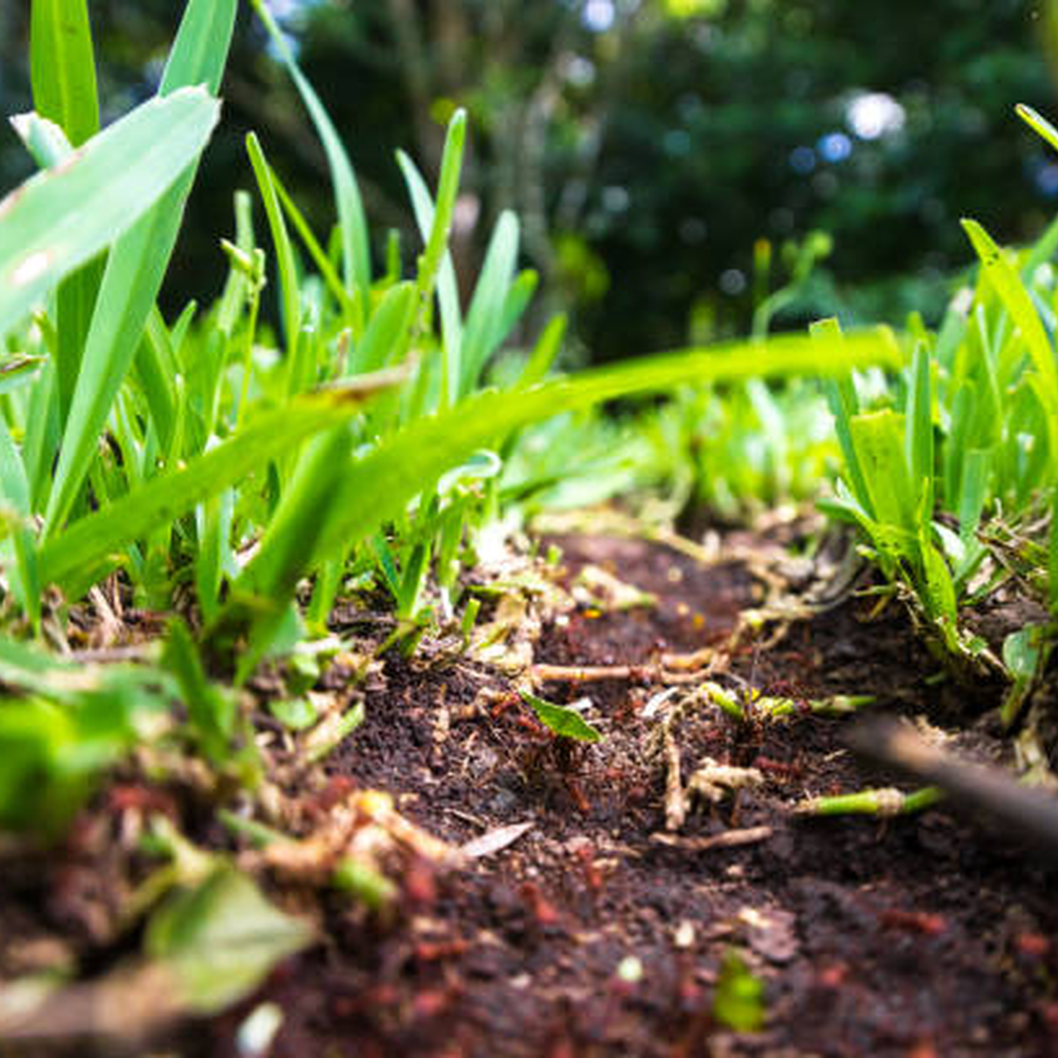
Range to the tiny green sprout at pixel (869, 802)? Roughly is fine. About 15cm.
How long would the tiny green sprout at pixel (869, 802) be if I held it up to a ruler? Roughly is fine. Around 2cm, longest side.
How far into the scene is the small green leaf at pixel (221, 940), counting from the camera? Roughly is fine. 10cm, roughly.
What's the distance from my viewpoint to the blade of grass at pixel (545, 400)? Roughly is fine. Looks like 12cm.
